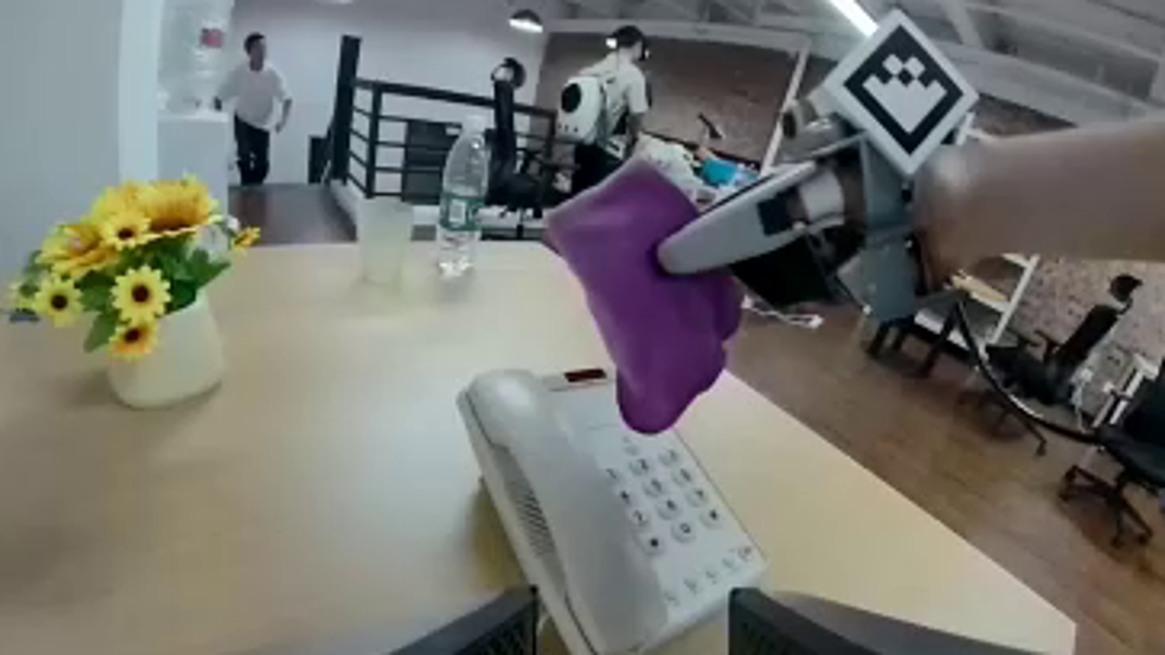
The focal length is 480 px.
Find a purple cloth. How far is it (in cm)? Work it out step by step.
Position in the image: (665, 325)
Opposite edges: (608, 181), (699, 394)
Size in the image = sqrt((699 - 608)^2 + (394 - 181)^2) = 232 px
Actual size: about 12.9 cm
Depth = focal length * actual size / size in the image = 480 * 12.9 / 232 = 26.7 cm
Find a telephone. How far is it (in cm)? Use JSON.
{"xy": [630, 547], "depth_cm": 27.4}
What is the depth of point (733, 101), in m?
5.167
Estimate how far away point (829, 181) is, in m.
0.223
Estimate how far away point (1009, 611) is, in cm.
35.6
